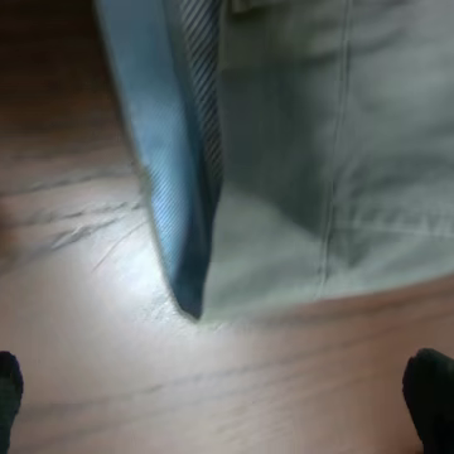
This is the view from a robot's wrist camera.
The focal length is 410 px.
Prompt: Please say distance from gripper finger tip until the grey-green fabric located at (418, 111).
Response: approx 11.1 cm

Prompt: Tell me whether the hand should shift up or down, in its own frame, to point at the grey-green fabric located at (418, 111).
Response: up

